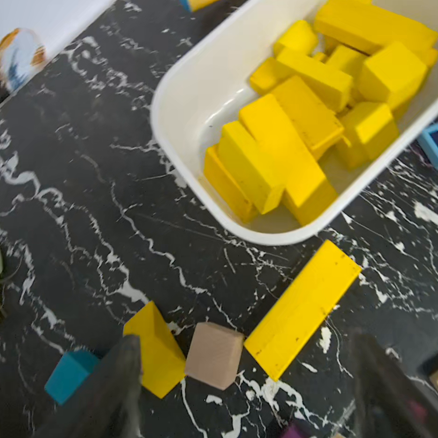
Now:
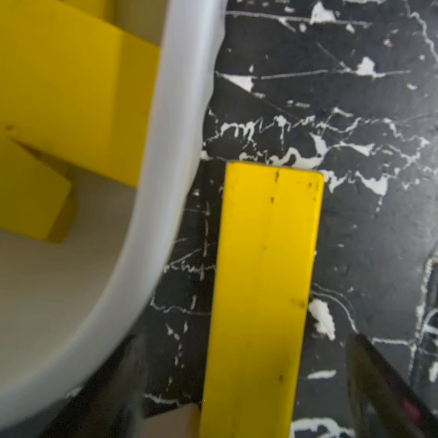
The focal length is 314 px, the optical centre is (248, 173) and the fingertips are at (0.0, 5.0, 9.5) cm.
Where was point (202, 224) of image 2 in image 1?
[298, 259]
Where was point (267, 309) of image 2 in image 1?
[307, 306]
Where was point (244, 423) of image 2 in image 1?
[269, 348]
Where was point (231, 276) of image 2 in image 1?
[300, 282]
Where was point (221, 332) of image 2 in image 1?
[283, 301]
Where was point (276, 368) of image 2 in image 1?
[297, 333]
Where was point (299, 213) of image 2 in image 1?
[342, 276]
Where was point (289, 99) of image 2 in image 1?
[362, 237]
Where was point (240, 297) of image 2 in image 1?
[299, 293]
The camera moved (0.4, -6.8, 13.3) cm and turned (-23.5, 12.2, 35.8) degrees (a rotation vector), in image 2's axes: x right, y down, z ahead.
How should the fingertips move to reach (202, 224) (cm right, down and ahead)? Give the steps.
Match in image 1: (298, 259)
Lens distortion: small
Corrected for the turn = (298, 259) rotated by (23.5, -12.2, -35.8) degrees = (234, 111)
Shift in y = 111 - 224 = -113 px
Pixels from centre = 111 - 173 = -62 px
Depth = (focal length · move down - pixels from centre · move ahead) / shift = (314 · (-6.8) - (-62) · 13.3) / (-113) = (-2135.2 - (-824.6)) / (-113) = -1310.6 / (-113) = 11.6 cm
Right of the camera = (x - centre x) · depth / focal length = (202 - 248) · 11.6 / 314 = -1.7 cm
Down from the camera = (y - centre y) · depth / focal length = (224 - 173) · 11.6 / 314 = 1.9 cm
From the fingertips = (right, down, depth) - fingertips = (-1.7, 1.9, 11.6) - (0.0, 5.0, 9.5) = (-1.7, -3.1, 2.1) cm
Between the fingers? no
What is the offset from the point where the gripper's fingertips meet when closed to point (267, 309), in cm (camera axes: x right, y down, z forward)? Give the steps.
Match in image 1: (307, 306)
Lens distortion: small
Corrected for the turn = (307, 306) rotated by (23.5, -12.2, -35.8) degrees = (264, 142)
Shift in y = 142 - 309 = -167 px
Pixels from centre = 142 - 173 = -31 px
Depth = (focal length · move down - pixels from centre · move ahead) / shift = (314 · (-6.8) - (-31) · 13.3) / (-167) = (-2135.2 - (-412.3)) / (-167) = -1722.9 / (-167) = 10.3 cm
Right of the camera ≈ 0.6 cm
Down from the camera ≈ 4.2 cm
From the fingertips = (right, down, depth) - fingertips = (0.6, 4.2, 10.3) - (0.0, 5.0, 9.5) = (0.6, -0.8, 0.8) cm
Between the fingers? maybe
